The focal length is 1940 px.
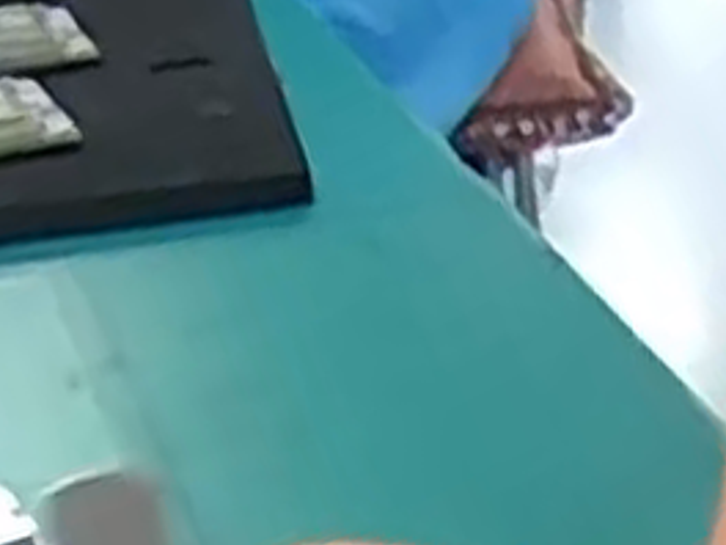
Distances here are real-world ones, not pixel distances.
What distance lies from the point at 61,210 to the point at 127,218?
0.059 ft

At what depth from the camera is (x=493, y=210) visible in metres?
0.517

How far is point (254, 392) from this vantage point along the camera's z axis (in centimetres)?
44.4

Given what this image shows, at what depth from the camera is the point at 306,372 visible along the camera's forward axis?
0.448 metres

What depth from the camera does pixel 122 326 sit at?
481 millimetres

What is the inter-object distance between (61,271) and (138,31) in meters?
0.189

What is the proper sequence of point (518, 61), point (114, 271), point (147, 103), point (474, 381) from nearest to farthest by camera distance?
point (474, 381), point (114, 271), point (147, 103), point (518, 61)

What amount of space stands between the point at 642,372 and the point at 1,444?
0.144 metres

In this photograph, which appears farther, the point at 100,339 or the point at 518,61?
the point at 518,61

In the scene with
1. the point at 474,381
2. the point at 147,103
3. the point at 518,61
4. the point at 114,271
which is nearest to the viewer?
the point at 474,381

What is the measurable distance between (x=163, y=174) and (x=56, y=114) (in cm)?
5.7

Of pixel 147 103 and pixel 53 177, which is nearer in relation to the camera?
pixel 53 177

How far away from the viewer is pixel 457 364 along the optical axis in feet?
1.481

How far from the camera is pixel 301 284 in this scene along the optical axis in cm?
49.0

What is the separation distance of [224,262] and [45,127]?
9.6 centimetres

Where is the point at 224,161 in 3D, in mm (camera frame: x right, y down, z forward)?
(-40, -32, 554)

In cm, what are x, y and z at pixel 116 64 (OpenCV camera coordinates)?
(-8.1, -6.9, 64.4)

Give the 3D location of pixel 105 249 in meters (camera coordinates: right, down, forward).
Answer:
(-0.069, -0.006, 0.524)

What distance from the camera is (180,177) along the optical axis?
0.545 meters

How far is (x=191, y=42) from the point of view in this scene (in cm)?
66.4

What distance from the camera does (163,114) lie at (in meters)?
0.597

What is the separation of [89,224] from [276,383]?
0.371 feet
